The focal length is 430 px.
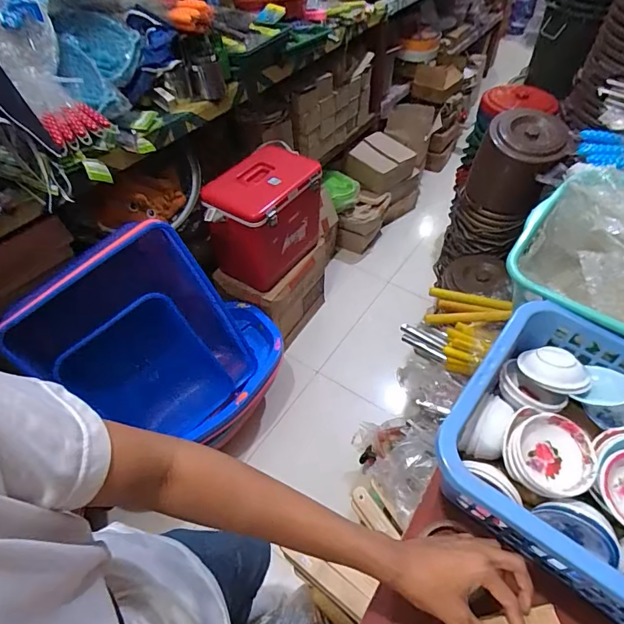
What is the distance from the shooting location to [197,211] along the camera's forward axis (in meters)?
1.404

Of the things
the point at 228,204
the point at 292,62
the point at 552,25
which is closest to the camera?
the point at 228,204

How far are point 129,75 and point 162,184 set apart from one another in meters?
0.288

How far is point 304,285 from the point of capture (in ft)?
5.352

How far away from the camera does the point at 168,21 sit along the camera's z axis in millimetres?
1135

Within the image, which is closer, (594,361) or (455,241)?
(594,361)

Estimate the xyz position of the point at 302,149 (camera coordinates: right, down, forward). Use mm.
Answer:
(-37, -666, 1750)

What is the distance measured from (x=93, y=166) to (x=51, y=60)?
313mm

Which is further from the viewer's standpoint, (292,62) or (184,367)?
(292,62)

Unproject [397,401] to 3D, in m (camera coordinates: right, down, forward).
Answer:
(0.498, 0.521, 2.470)

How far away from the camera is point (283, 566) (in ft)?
4.002

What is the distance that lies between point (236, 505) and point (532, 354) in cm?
44.9

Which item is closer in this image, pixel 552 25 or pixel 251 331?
pixel 251 331

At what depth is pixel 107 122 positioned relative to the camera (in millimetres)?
992

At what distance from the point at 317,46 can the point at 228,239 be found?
774mm

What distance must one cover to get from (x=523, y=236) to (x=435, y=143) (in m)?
1.827

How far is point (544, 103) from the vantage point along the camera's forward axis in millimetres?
1562

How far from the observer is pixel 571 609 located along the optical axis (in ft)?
1.602

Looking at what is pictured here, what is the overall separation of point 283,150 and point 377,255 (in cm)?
83.3

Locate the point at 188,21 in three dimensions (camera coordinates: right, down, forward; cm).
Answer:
(-32.8, -76.7, 112.6)

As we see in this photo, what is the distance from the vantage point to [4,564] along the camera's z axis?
240 millimetres

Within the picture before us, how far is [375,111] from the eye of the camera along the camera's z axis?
2100 mm

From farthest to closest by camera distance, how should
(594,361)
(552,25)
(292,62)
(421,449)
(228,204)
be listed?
(552,25) > (292,62) > (228,204) > (421,449) > (594,361)
